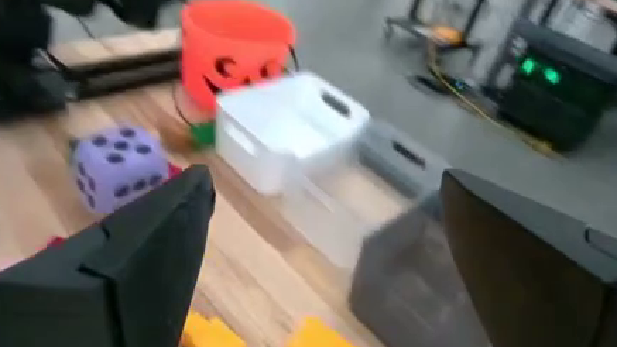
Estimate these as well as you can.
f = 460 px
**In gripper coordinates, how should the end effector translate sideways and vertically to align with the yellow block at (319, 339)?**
Move 20 mm to the right and 281 mm down.

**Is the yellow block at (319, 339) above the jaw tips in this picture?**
No.

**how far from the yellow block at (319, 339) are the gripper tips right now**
354 mm from the fingertips.

